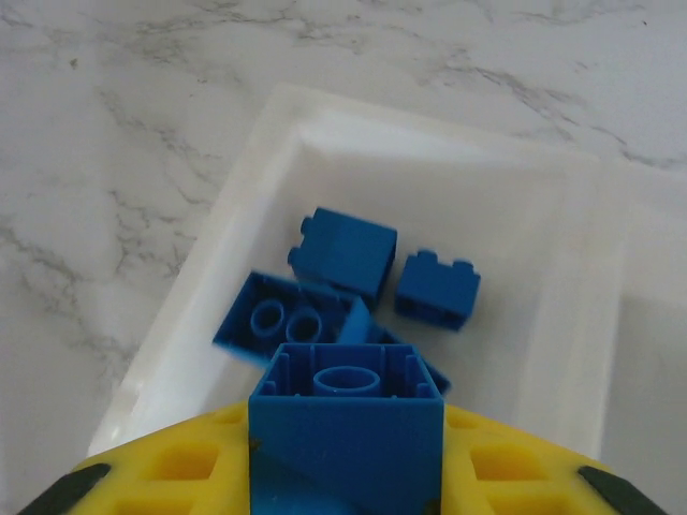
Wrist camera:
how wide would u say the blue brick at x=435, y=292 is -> ~1.2 in.
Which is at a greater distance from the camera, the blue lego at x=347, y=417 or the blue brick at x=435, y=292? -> The blue brick.
